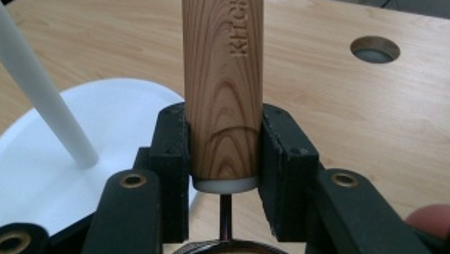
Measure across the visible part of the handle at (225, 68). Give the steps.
Physical size ≈ 2.2 cm
Edge pixels: (185, 68), (261, 68)
Size in the image = 261 - 185 = 76 px
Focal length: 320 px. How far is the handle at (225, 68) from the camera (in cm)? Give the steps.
Depth = focal length × physical size / size in the image = 320 × 2.2 / 76 = 9.3 cm
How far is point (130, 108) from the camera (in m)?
0.317
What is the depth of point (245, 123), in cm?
9.1
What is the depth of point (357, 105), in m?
0.299
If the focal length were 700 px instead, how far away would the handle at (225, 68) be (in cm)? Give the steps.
Depth = focal length × physical size / size in the image = 700 × 2.2 / 76 = 20.3 cm
